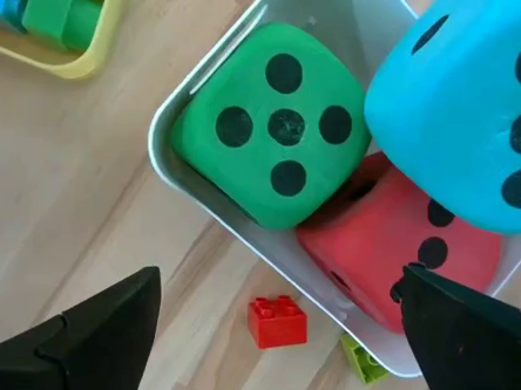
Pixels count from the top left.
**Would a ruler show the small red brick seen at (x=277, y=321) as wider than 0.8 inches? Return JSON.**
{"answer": true}

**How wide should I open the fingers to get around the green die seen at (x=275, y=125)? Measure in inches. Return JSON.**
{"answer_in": 3.0}

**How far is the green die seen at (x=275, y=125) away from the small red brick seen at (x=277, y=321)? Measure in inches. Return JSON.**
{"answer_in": 5.0}

